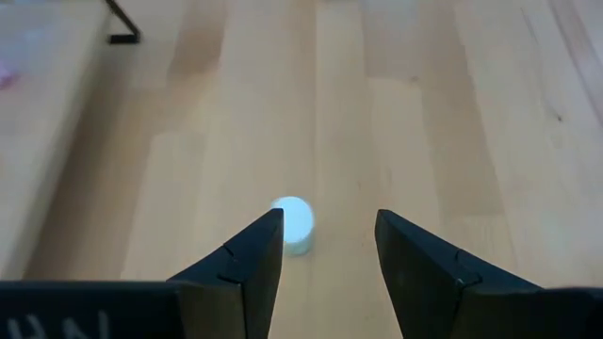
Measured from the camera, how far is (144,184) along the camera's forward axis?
247 millimetres

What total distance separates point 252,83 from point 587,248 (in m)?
0.29

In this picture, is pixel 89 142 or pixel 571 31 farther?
pixel 571 31

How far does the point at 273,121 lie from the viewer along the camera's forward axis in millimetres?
265

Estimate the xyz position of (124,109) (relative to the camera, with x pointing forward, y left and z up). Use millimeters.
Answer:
(276, 164, 57)

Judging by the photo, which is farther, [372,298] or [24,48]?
[24,48]

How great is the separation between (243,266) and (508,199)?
0.23 m

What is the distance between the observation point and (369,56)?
0.29 m

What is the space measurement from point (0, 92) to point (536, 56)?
452 mm

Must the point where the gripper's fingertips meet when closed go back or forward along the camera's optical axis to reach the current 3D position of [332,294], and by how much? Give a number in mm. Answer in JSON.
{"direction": "forward", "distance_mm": 99}

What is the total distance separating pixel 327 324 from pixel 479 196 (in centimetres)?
14.7

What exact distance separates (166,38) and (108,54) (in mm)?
59

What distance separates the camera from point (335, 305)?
0.21 meters

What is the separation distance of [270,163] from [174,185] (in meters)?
0.08

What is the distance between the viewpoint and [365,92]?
0.893ft

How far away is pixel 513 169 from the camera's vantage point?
0.782 feet

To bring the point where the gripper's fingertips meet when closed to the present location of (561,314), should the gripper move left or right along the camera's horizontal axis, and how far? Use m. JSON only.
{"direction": "right", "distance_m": 0.021}

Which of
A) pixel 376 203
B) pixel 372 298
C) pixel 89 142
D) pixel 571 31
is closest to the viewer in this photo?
pixel 372 298

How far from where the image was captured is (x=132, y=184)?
0.25 m

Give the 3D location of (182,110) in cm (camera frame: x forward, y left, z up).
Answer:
(27.3, 11.0, 5.6)

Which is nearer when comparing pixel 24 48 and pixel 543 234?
pixel 543 234

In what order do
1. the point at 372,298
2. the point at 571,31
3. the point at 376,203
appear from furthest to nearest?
the point at 571,31
the point at 376,203
the point at 372,298

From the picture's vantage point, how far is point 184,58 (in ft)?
0.97

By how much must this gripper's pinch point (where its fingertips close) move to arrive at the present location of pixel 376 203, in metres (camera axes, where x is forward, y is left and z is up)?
(0.123, -0.045, -0.005)

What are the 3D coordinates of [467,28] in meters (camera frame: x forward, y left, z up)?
(0.297, -0.161, 0.141)

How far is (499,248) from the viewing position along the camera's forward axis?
21.6cm

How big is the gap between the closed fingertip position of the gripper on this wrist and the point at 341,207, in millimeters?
124
